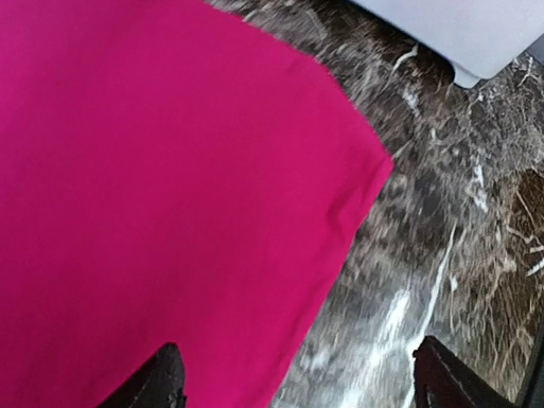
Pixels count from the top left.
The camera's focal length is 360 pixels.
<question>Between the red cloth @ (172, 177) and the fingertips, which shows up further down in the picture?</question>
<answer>The fingertips.</answer>
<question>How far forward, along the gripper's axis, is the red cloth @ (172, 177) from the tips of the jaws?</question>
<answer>5.7 in.</answer>
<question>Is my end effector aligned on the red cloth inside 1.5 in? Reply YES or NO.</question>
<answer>NO.</answer>
